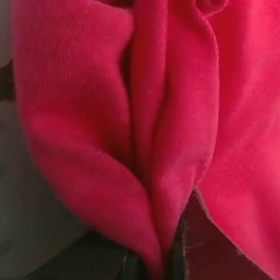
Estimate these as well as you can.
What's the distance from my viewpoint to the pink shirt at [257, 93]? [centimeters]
That's 15.0cm.
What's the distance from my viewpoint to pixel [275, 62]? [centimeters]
That's 15.1cm.
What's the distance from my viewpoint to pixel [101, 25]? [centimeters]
That's 9.3cm.
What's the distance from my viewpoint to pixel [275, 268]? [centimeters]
That's 21.1cm.
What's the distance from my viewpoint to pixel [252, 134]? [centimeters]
That's 16.1cm.
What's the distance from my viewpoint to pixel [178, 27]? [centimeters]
That's 10.3cm.
